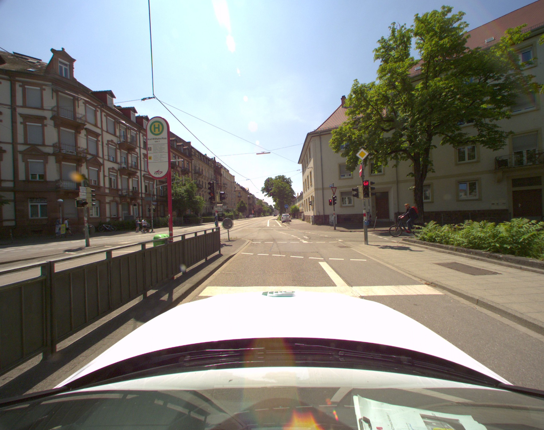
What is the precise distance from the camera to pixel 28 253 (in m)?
10.1

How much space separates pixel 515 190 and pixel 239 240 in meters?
20.7

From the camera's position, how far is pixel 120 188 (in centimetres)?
2832

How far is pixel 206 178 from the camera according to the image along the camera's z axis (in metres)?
60.8

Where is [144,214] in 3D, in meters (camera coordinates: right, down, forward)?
(-21.16, 0.11, 32.73)

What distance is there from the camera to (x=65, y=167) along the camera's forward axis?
21576 mm

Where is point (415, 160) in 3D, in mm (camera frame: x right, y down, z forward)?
(10778, -4076, 15654)

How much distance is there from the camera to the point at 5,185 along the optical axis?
19417mm

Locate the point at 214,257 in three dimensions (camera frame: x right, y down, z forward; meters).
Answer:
(-2.06, 1.44, 6.86)

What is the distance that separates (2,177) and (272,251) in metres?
28.4

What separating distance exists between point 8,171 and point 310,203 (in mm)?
31242

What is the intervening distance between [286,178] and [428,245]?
5844 cm

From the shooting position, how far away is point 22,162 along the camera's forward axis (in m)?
19.9

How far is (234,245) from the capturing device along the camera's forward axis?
33.1ft

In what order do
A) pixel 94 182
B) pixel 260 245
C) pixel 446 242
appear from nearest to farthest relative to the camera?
pixel 446 242 < pixel 260 245 < pixel 94 182

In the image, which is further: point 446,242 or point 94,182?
point 94,182

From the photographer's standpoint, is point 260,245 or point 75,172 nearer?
point 260,245

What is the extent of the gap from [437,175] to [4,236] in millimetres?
40324

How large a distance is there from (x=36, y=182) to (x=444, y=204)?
38713 millimetres

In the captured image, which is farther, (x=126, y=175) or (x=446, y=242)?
(x=126, y=175)

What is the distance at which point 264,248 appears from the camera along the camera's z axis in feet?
30.1

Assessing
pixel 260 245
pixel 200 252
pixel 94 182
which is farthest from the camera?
pixel 94 182

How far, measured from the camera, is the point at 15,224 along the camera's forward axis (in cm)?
1974
